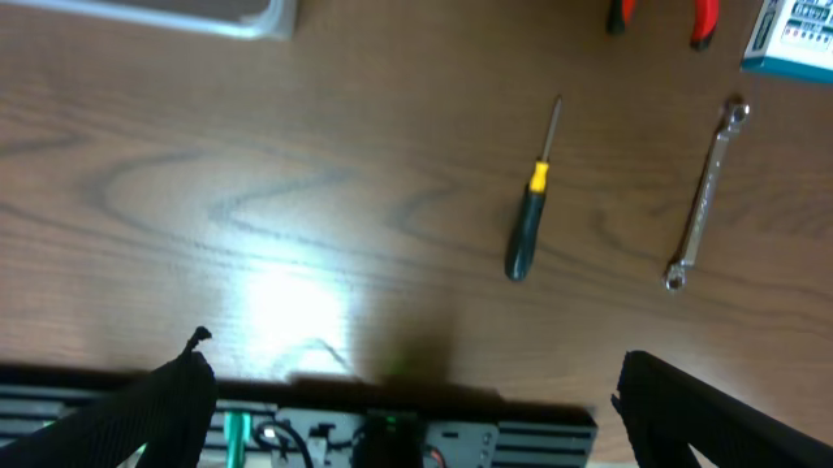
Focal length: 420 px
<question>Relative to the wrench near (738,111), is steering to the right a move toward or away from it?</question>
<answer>Toward.</answer>
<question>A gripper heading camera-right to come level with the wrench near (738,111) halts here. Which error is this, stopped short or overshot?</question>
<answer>Stopped short.</answer>
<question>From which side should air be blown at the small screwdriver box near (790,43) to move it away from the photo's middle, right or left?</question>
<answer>Left.</answer>
